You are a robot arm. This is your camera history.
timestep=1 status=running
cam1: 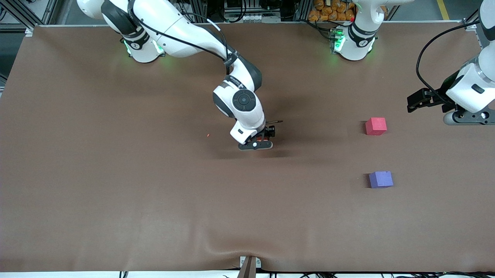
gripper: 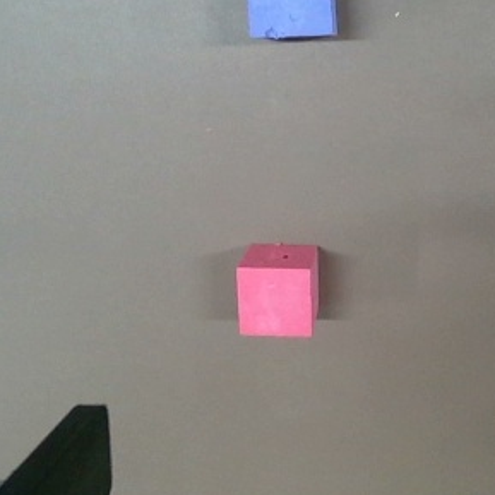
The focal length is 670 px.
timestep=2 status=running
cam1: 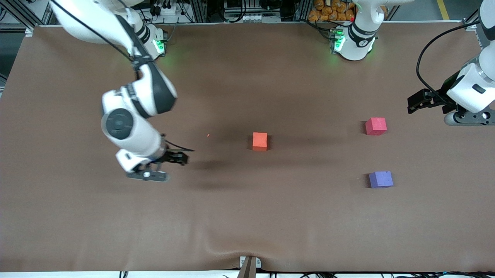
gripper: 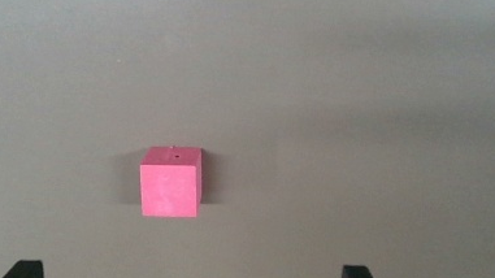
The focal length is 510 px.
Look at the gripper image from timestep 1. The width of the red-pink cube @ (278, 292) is 2.6 in.
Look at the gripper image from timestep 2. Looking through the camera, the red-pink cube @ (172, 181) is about 21.0 in away.
